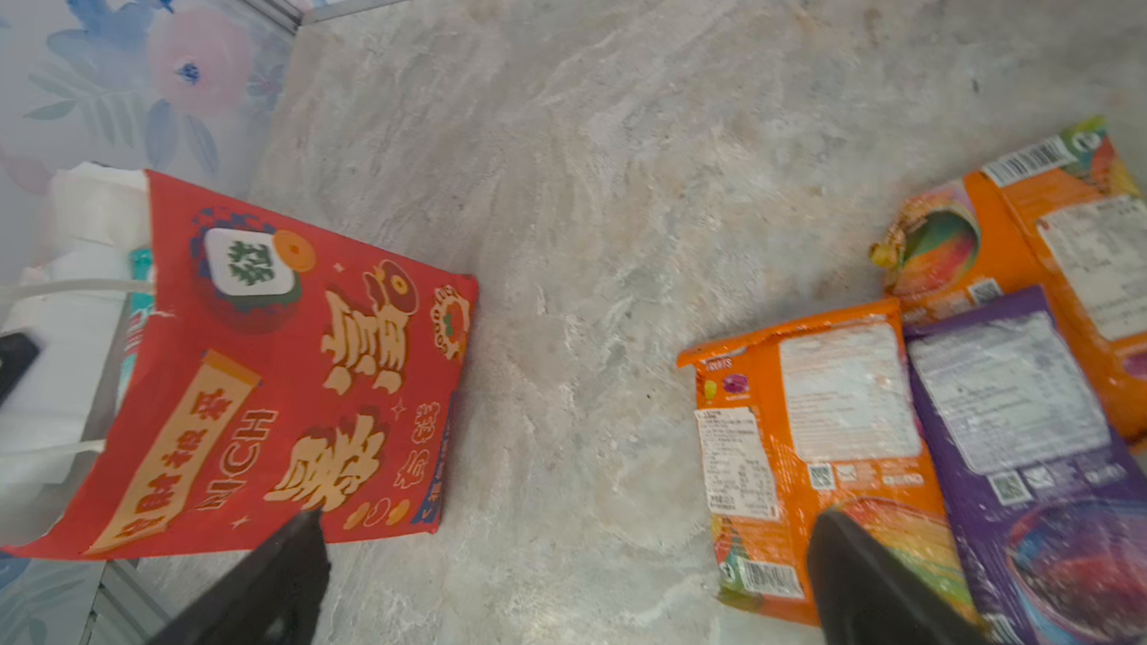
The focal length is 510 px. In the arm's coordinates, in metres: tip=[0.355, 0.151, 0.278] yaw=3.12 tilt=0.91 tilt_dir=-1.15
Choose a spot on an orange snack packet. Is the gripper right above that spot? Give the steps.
Orange snack packet: at (812, 440)
Where the gripper would land: (760, 466)
Offset right in the image: about 0.032 m
Offset up in the image: about 0.013 m
Image right, in the arm's axes = (cos(yaw), sin(yaw)) = (cos(3.12), sin(3.12)) = (-1.000, 0.022)
Image up, in the arm's axes = (-sin(yaw), cos(yaw)) = (-0.022, -1.000)
Move = offset right * image right + offset up * image up = 0.032 * (-1.000, 0.022) + 0.013 * (-0.022, -1.000) = (-0.032, -0.012) m
New position = tip + move = (0.355, 0.151) + (-0.032, -0.012) = (0.323, 0.139) m
Distance to move = sqrt((-0.032)^2 + (-0.012)^2) = 0.034 m
Lined up (within 0.02 m)? 0.034 >= 0.02, so no
